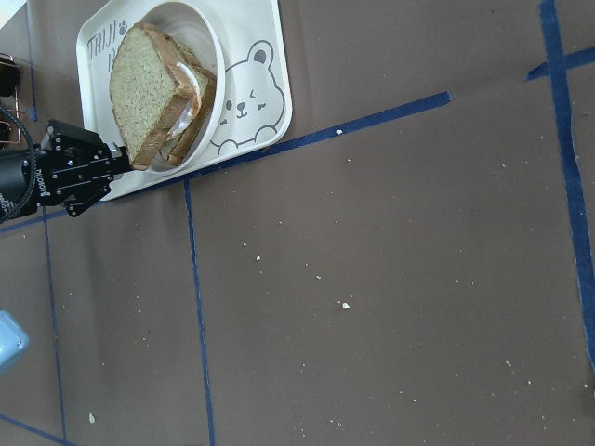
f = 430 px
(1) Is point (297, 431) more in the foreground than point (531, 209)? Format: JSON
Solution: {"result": false}
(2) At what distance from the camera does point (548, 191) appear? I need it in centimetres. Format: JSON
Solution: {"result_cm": 29.3}
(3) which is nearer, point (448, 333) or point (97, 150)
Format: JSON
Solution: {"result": "point (448, 333)"}
